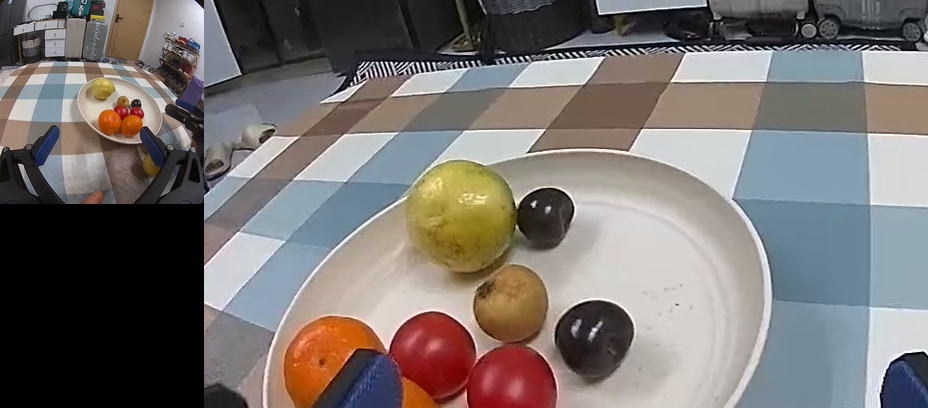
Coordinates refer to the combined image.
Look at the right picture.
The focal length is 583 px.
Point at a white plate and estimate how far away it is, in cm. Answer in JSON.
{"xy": [692, 227], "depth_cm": 24.8}
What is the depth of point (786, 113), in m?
0.339
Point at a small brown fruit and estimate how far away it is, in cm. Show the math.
Location: (512, 301)
Edges: (486, 333), (540, 278)
Size in pixels = sqrt((540 - 486)^2 + (333 - 278)^2) = 77 px
Physical size: about 3.0 cm
Distance from the camera = focal length * physical size / size in pixels = 583 * 3.0 / 77 = 22.7 cm
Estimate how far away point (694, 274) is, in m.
0.233
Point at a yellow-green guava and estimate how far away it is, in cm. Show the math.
Location: (461, 217)
Edges: (438, 266), (484, 166)
Size in pixels = sqrt((484 - 438)^2 + (266 - 166)^2) = 110 px
Physical size: about 4.8 cm
Distance from the camera = focal length * physical size / size in pixels = 583 * 4.8 / 110 = 25.4 cm
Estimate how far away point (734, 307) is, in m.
0.210
